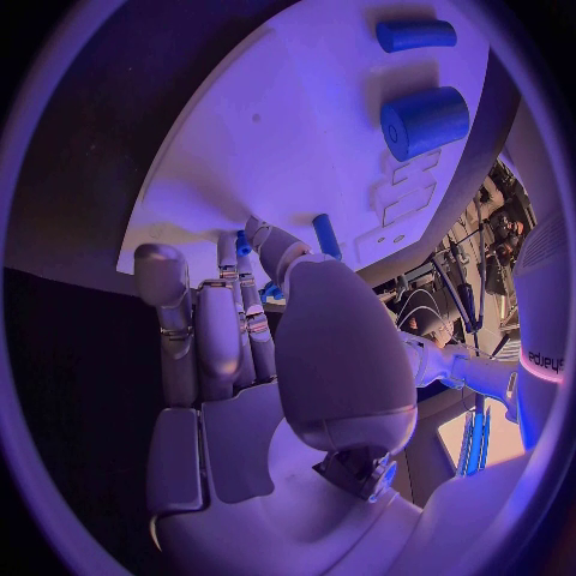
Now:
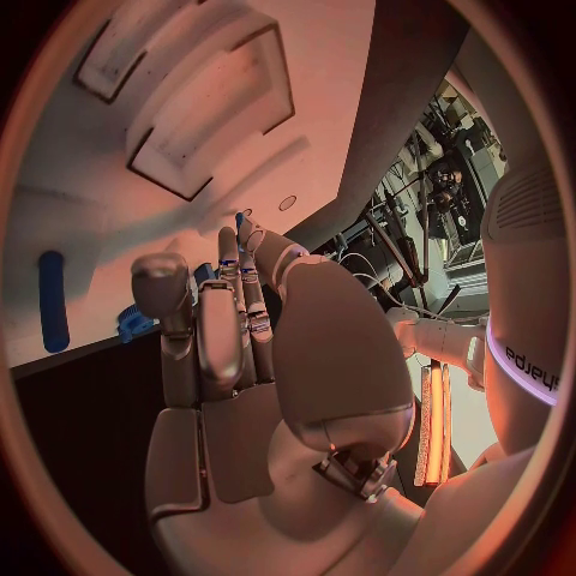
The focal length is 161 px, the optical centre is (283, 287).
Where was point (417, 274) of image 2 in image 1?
[472, 320]
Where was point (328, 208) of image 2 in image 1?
[408, 248]
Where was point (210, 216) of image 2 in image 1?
[367, 235]
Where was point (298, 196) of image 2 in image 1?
[403, 236]
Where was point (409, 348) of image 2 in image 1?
[460, 380]
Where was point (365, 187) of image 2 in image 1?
[437, 233]
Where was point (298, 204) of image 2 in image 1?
[400, 241]
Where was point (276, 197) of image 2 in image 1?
[395, 234]
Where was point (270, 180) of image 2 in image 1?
[399, 225]
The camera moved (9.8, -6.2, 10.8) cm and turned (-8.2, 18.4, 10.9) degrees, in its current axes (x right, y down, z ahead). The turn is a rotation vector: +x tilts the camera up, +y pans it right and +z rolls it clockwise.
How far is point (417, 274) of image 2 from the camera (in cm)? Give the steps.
Match in image 1: (472, 320)
Lens distortion: too large to triangulate
Depth by eye ≈ 56.0 cm
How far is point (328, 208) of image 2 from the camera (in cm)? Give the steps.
Match in image 1: (408, 248)
Lens distortion: too large to triangulate
Depth by eye ≈ 29.2 cm
